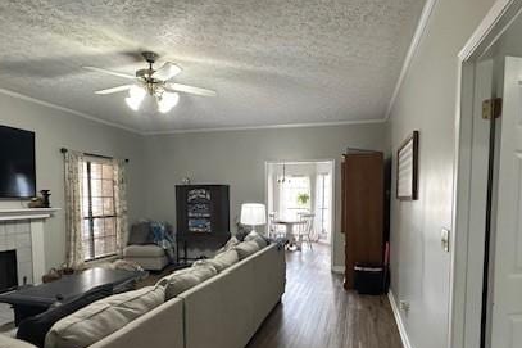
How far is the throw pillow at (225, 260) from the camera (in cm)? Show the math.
Opposite edges: (211, 265), (236, 250)
True size: about 24.2 cm
Apparent size = sqrt((236 - 211)^2 + (265 - 250)^2) = 29 px
Focal length: about 330 px
Distance from the camera = focal length * true size / apparent size = 330 * 24.2 / 29 = 275.4 cm
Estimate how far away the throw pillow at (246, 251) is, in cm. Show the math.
Opposite edges: (237, 253), (259, 243)
True size: about 23.3 cm
Apparent size = sqrt((259 - 237)^2 + (253 - 243)^2) = 24 px
Distance from the camera = focal length * true size / apparent size = 330 * 23.3 / 24 = 320.4 cm
